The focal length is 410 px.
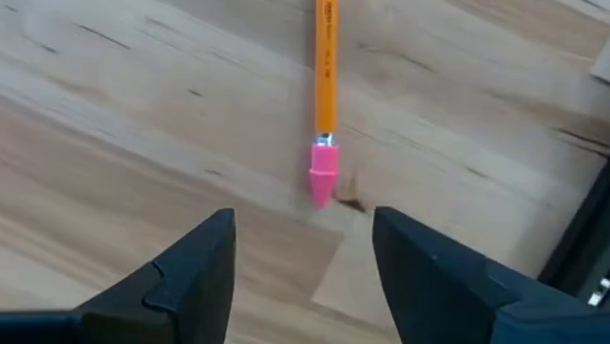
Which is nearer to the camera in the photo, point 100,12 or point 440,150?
point 100,12

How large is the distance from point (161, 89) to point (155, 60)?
1.1 centimetres

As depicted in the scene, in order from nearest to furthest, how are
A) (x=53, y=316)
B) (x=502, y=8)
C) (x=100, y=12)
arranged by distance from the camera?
(x=53, y=316)
(x=100, y=12)
(x=502, y=8)

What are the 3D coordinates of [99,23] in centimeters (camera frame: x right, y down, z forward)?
(-7.9, -5.6, 14.8)

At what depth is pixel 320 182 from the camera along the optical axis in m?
0.170

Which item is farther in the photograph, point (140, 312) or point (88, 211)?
point (88, 211)

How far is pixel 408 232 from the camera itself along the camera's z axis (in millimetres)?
91

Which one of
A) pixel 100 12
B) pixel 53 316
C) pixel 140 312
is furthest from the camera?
pixel 100 12

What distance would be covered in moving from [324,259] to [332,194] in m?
0.030

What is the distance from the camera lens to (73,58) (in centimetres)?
14.9

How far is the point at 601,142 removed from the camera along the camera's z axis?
187mm

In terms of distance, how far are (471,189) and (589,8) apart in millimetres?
85

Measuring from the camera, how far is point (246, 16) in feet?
0.507

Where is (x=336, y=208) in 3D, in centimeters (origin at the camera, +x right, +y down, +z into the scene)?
(1.3, 1.5, 17.9)

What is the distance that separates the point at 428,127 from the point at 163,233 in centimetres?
12.0

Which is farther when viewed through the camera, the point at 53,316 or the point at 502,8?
the point at 502,8

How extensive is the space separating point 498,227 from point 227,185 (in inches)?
4.77

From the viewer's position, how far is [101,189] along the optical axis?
0.163 metres

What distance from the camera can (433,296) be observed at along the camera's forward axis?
0.079 meters

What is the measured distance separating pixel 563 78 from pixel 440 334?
0.481 feet

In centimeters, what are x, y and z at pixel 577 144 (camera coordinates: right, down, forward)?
(11.6, -1.2, 18.6)

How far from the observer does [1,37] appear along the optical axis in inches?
5.67

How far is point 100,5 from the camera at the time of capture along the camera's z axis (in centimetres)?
14.6
